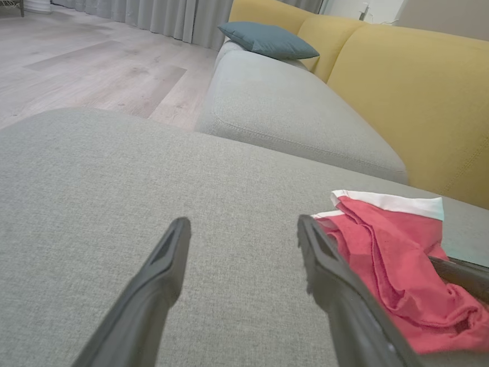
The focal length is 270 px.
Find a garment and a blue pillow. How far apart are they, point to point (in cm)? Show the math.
Garment: at (384, 227), depth: about 25.0 cm
Blue pillow: at (268, 40), depth: about 151.9 cm
Gap in the image plane: about 93.0 cm
Depth gap = 151.9 - 25.0 = 126.9 cm
Distance = sqrt(gap in the image plane^2 + depth gap^2) = sqrt(93.0^2 + 126.9^2) = 157.3 cm
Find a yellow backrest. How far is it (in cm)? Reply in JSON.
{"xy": [480, 107], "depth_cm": 58.9}
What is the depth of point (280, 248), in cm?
25.3
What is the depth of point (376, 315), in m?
0.064
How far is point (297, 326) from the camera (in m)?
0.199
